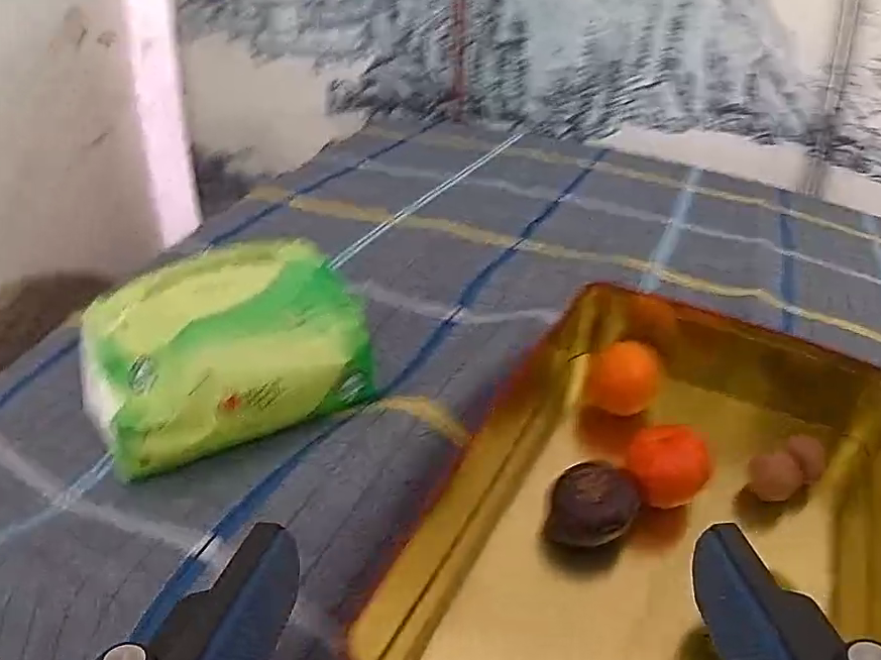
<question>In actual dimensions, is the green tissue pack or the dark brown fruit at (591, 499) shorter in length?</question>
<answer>The dark brown fruit</answer>
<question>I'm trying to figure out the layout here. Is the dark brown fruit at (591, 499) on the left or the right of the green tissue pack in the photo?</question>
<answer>Right</answer>
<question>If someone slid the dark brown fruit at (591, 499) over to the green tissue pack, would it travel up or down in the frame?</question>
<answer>Up</answer>
